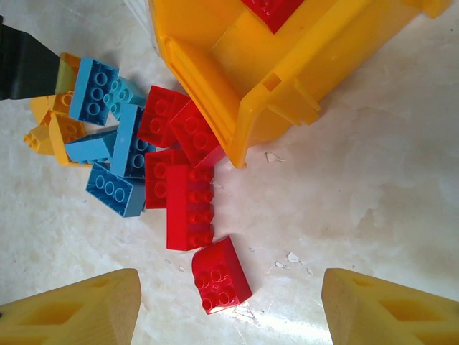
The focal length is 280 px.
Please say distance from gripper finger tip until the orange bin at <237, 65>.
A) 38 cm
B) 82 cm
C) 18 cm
C
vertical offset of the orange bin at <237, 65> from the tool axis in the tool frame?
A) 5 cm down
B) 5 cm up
B
